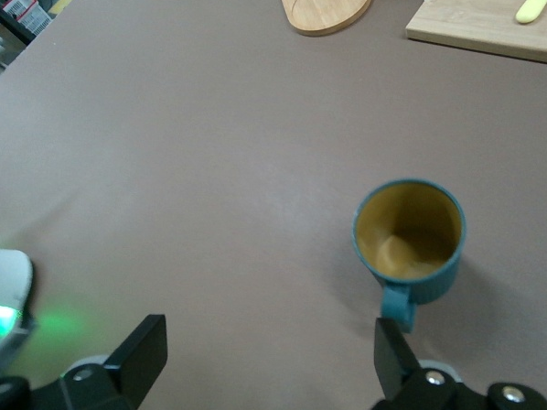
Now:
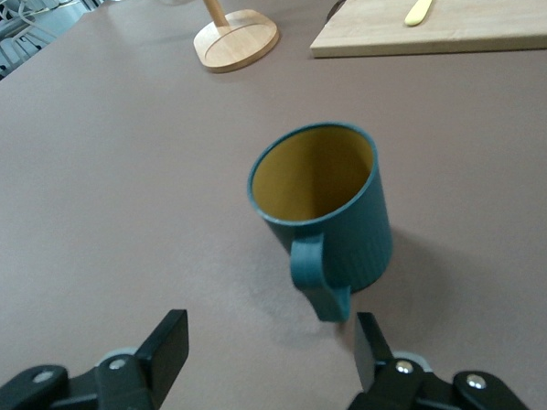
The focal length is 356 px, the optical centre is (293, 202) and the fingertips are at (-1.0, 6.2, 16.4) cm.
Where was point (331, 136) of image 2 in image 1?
[424, 191]
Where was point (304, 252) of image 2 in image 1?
[393, 297]
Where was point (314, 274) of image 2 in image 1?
[400, 315]
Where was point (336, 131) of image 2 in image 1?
[429, 189]
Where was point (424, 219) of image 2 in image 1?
[491, 252]
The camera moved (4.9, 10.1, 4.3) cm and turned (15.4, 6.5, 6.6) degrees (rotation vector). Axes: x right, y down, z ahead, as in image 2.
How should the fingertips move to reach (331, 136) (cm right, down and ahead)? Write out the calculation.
Match in image 1: (424, 191)
Lens distortion: small
Without the rotation = (424, 191) rotated by (-15.4, -6.5, -6.6) degrees = (385, 274)
Shift in y = 274 - 136 = 138 px
Pixels from centre = 274 - 202 = 72 px
Depth = (focal length * move down - pixels from centre * move ahead) / shift = (356 * 10.1 - 72 * 4.3) / 138 = (3595.6 - 309.6) / 138 = 3286 / 138 = 23.8 cm
Right of the camera = (x - centre x) * depth / focal length = (331 - 293) * 23.8 / 356 = 2.5 cm
Down from the camera = (y - centre y) * depth / focal length = (136 - 202) * 23.8 / 356 = -4.4 cm
From the fingertips = (right, down, depth) - fingertips = (2.5, -4.4, 23.8) - (-1.0, 6.2, 16.4) = (3.5, -10.6, 7.4) cm
Between the fingers? no
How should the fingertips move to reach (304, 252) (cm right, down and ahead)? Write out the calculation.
Match in image 1: (393, 297)
Lens distortion: small
Without the rotation = (393, 297) rotated by (-15.4, -6.5, -6.6) degrees = (376, 394)
Shift in y = 394 - 252 = 142 px
Pixels from centre = 394 - 202 = 192 px
Depth = (focal length * move down - pixels from centre * move ahead) / shift = (356 * 10.1 - 192 * 4.3) / 142 = (3595.6 - 825.6) / 142 = 2770 / 142 = 19.5 cm
Right of the camera = (x - centre x) * depth / focal length = (304 - 293) * 19.5 / 356 = 0.6 cm
Down from the camera = (y - centre y) * depth / focal length = (252 - 202) * 19.5 / 356 = 2.7 cm
From the fingertips = (right, down, depth) - fingertips = (0.6, 2.7, 19.5) - (-1.0, 6.2, 16.4) = (1.6, -3.5, 3.1) cm
Between the fingers? no
